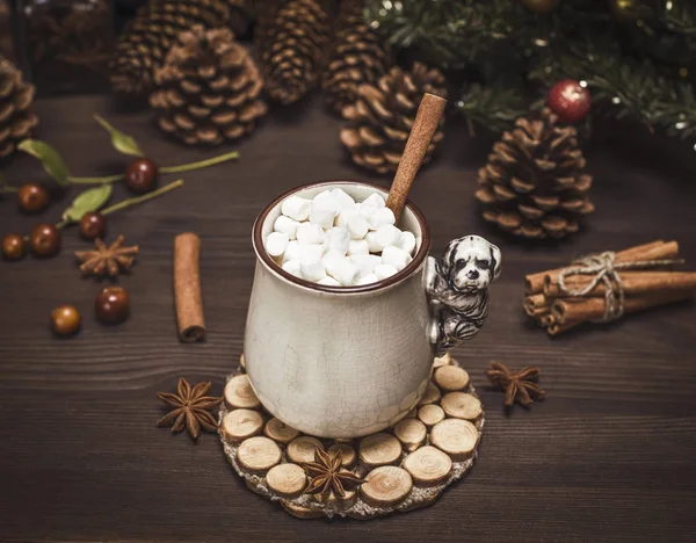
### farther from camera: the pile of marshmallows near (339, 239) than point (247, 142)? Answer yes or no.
no

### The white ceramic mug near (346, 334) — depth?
It's roughly 57.8 centimetres from the lens.

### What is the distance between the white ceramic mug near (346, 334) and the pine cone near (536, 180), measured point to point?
Just about 22.7 centimetres.

